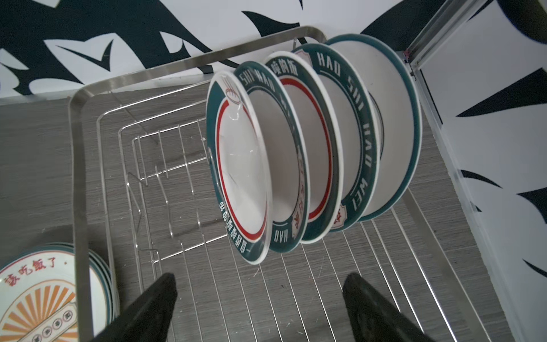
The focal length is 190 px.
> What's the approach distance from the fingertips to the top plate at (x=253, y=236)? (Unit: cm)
9
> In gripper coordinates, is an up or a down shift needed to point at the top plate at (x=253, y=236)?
down
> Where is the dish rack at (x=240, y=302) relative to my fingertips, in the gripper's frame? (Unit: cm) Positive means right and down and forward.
[-3, 17, 10]
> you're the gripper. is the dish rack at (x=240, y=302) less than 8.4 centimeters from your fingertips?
no
